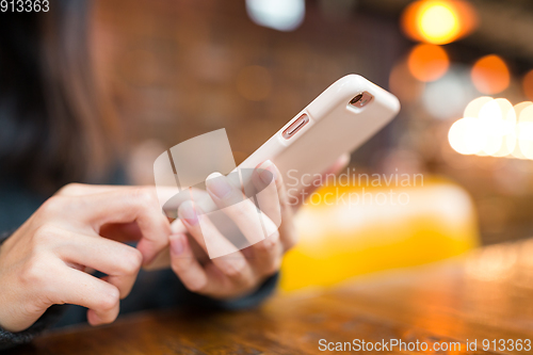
- camera-to-smartphone distance (metres): 0.298
